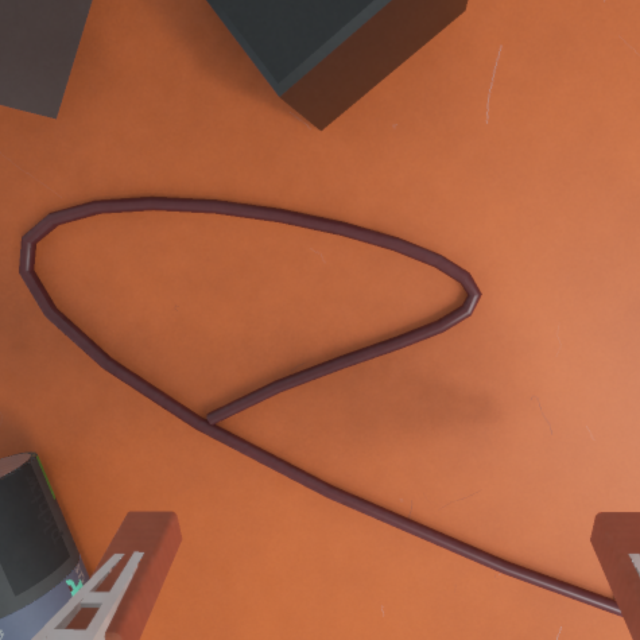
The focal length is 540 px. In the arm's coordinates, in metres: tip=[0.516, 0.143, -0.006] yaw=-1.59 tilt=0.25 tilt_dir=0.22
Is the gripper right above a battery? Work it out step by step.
Battery: pixel (8, 551)
Where the gripper would land: (394, 442)
Error right in the picture ~ -0.104 m
Error up in the picture ~ -0.022 m
Picture right, in the arm's axes = (cos(yaw), sin(yaw)) = (cos(-1.59), sin(-1.59)) = (-0.019, -1.000)
Picture up, in the arm's axes = (-sin(yaw), cos(yaw)) = (1.000, -0.019)
Move = error right * picture right + error up * picture up = -0.104 * (-0.019, -1.000) + (-0.022) * (1.000, -0.019) = (-0.020, 0.104) m
New position = tip + move = (0.516, 0.143) + (-0.020, 0.104) = (0.496, 0.247) m
Distance to move = sqrt((-0.020)**2 + 0.104**2) = 0.106 m
Lined up (within 0.02 m)? 0.106 >= 0.02, so no
